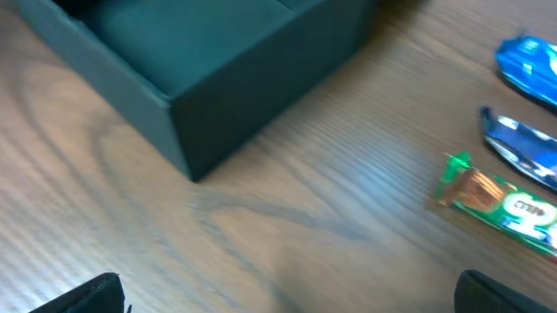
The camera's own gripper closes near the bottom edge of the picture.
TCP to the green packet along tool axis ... 0.101 meters
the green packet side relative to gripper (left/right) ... right
